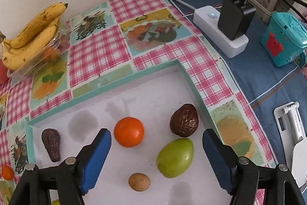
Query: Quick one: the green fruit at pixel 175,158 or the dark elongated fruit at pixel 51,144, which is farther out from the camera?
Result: dark elongated fruit
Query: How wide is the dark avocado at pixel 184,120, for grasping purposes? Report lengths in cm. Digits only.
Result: 4
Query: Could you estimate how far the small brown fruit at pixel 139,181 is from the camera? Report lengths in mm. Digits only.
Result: 154
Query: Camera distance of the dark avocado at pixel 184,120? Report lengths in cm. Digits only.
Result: 17
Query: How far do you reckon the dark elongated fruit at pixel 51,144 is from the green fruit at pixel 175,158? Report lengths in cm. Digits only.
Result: 18
